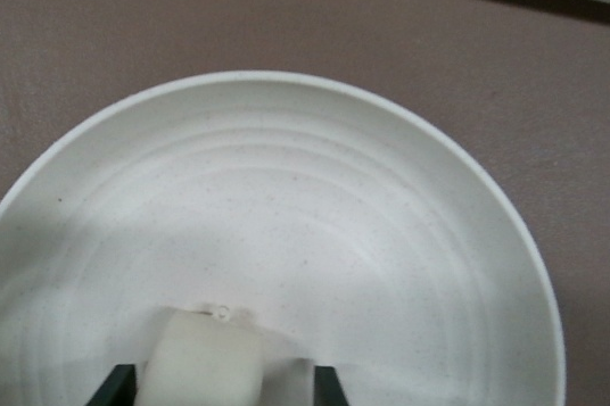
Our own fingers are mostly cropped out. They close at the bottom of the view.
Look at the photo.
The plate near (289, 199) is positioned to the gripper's right.
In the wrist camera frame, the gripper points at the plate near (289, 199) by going up.
